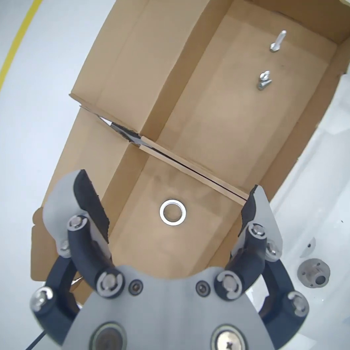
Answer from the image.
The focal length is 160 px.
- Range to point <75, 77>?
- Estimated at 41.6 in.
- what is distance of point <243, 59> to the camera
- Looks like 10.8 in.
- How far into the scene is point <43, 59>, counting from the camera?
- Depth: 42.2 in.
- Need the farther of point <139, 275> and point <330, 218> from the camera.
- The more distant is point <330, 218>.
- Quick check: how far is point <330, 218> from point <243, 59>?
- My estimate is 12.6 in.
